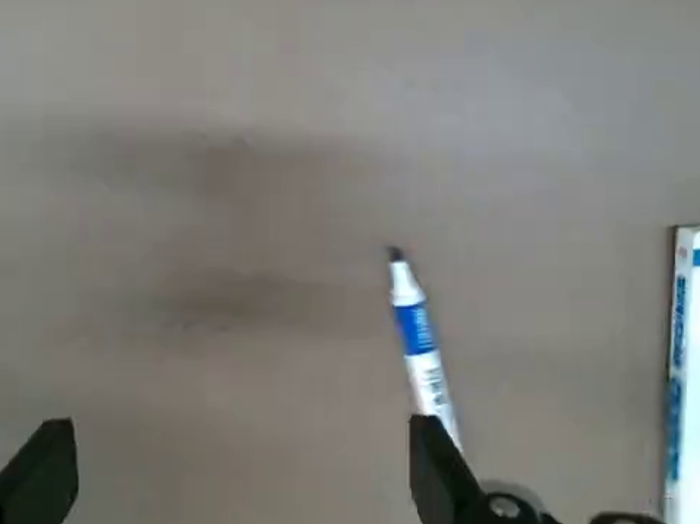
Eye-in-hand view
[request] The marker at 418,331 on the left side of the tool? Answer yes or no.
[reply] no
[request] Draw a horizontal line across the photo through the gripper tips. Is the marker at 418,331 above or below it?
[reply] above
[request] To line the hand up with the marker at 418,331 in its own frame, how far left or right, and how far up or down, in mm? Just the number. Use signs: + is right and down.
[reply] 83, 23
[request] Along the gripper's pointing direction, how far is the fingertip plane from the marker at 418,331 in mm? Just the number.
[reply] 149
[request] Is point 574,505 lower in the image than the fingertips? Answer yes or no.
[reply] yes
